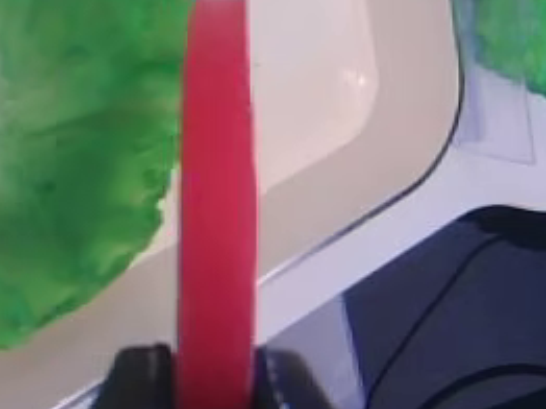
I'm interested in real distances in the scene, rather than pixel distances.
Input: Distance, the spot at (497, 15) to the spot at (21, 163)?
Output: Around 15.6 cm.
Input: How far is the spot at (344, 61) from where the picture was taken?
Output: Approximately 30.6 cm.
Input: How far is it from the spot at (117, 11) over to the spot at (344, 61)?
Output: Estimated: 10.3 cm.
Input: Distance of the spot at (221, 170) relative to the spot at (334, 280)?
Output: I'd say 21.2 cm.
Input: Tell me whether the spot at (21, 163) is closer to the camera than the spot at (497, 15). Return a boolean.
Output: True
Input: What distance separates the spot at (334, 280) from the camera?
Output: I'd say 31.7 cm.
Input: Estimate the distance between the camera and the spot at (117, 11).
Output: The spot at (117, 11) sits about 21.8 cm away.
